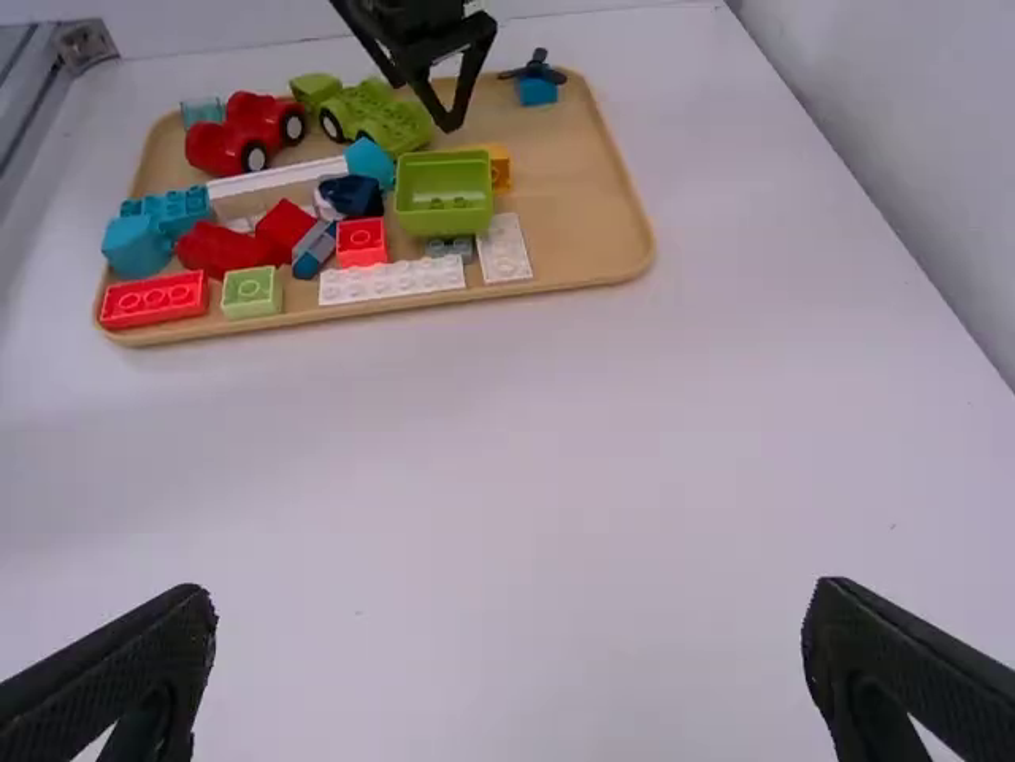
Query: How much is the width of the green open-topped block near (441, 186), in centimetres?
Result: 6.7 centimetres
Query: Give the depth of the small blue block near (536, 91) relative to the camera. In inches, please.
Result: 21.3 inches
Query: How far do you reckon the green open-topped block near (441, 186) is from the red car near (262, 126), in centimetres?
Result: 17.5 centimetres
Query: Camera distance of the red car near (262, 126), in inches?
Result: 19.7 inches
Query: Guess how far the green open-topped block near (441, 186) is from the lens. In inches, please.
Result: 17.5 inches
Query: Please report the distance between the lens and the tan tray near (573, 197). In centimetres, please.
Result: 47.3 centimetres
